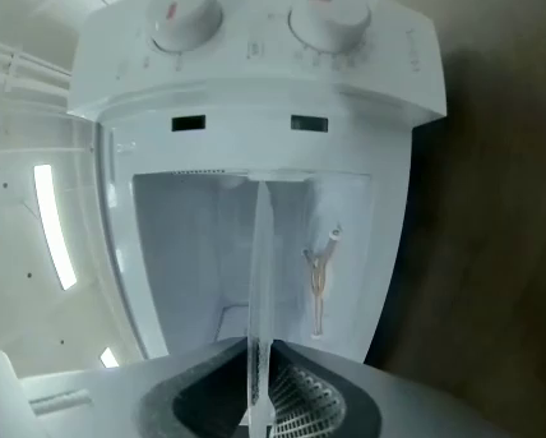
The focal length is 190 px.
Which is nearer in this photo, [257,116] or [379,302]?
[257,116]

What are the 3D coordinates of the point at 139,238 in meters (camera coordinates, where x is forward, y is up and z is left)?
(0.126, -0.012, 0.099)

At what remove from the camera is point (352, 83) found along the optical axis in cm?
9.2

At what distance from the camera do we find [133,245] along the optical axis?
0.126 metres

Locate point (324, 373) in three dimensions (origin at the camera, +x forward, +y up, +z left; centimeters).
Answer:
(6.4, -6.3, -2.2)

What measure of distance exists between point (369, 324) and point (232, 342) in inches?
5.59

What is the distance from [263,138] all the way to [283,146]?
14mm

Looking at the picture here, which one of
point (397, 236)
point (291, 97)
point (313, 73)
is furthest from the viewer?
point (397, 236)

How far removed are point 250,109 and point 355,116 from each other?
0.223ft

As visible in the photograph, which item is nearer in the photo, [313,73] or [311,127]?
[313,73]

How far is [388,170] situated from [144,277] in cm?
20.1

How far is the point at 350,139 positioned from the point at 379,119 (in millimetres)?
28

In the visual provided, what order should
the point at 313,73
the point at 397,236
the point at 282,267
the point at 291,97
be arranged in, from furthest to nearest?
the point at 282,267
the point at 397,236
the point at 291,97
the point at 313,73

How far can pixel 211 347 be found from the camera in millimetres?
79

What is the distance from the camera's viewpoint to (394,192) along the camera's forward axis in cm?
13.2

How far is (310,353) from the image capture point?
0.080m

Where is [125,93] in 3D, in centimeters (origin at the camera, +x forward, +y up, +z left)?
(9.0, 7.8, 8.6)

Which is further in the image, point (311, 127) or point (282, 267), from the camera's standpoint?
point (282, 267)

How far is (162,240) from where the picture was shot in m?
0.154

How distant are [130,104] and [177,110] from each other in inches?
1.24

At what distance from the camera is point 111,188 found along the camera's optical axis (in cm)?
11.8

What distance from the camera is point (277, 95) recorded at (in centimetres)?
10.9

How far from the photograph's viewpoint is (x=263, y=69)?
88 mm
